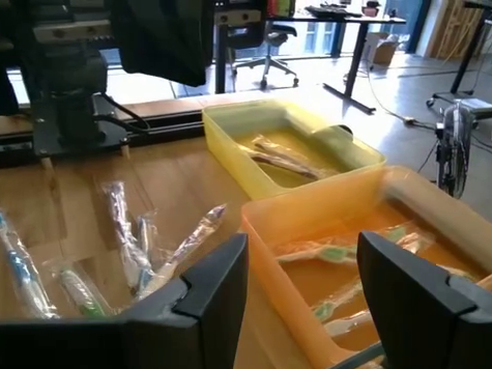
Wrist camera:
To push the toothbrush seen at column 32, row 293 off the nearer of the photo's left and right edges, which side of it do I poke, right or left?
right

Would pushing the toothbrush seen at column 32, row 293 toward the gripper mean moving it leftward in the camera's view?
no

